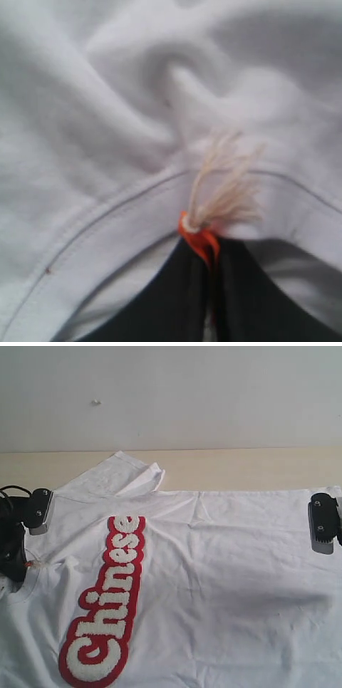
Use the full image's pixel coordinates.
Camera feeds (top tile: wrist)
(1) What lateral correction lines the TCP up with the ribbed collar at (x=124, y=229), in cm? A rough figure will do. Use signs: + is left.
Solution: 3
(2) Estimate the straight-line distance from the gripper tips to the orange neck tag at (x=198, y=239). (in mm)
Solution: 20
